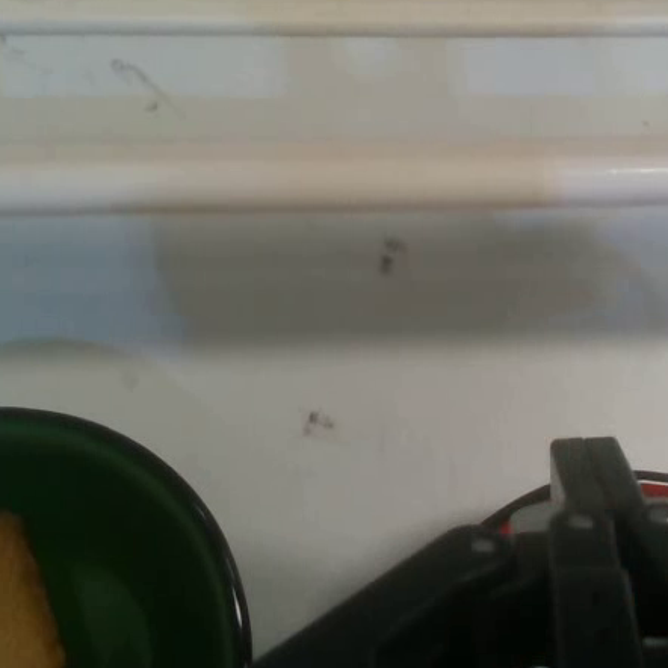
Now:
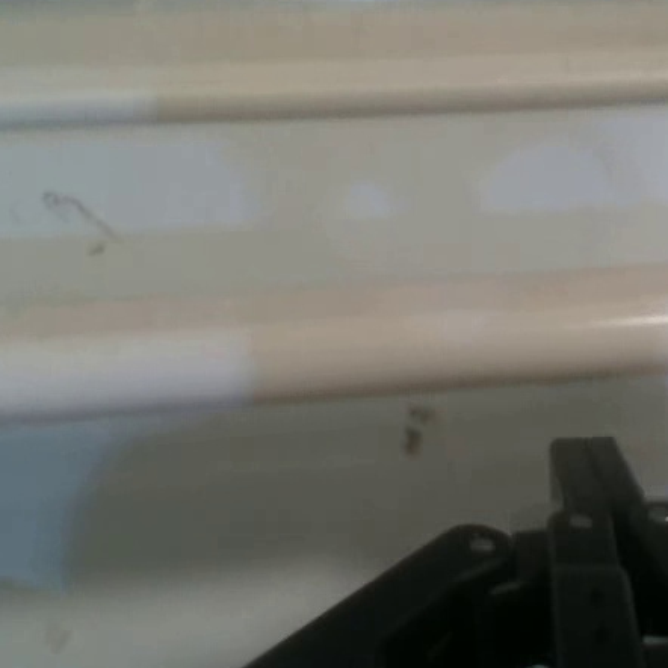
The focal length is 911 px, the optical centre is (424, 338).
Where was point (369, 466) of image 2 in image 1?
[354, 280]
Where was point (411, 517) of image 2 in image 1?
[382, 318]
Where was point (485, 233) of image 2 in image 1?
[453, 110]
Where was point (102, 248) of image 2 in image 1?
[156, 106]
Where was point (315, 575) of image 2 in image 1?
[311, 353]
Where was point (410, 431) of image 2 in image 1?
[384, 257]
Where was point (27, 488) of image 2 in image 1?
[106, 281]
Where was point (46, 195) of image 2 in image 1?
[113, 62]
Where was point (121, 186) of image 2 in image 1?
[171, 57]
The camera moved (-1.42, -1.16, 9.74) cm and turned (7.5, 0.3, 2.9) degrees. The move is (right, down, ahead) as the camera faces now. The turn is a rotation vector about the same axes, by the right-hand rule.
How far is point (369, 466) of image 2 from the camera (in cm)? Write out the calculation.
Same point in image 1: (354, 280)
Lens distortion: small
Without the rotation = (354, 280) rotated by (-7.5, -0.3, -2.9) degrees = (349, 403)
Shift in y = 403 - 466 = -63 px
Pixels from centre = 403 - 338 = 65 px
Depth = (focal length * move down - pixels from centre * move ahead) / shift = (911 * (-1.16) - 65 * 9.74) / (-63) = (-1056.76 - 633.1) / (-63) = -1689.86 / (-63) = 26.8 cm
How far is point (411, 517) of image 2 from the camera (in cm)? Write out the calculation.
Same point in image 1: (382, 318)
Lens distortion: small
Without the rotation = (382, 318) rotated by (-7.5, -0.3, -2.9) degrees = (379, 440)
Shift in y = 440 - 517 = -77 px
Pixels from centre = 440 - 338 = 102 px
Depth = (focal length * move down - pixels from centre * move ahead) / shift = (911 * (-1.16) - 102 * 9.74) / (-77) = (-1056.76 - 993.48) / (-77) = -2050.24 / (-77) = 26.6 cm
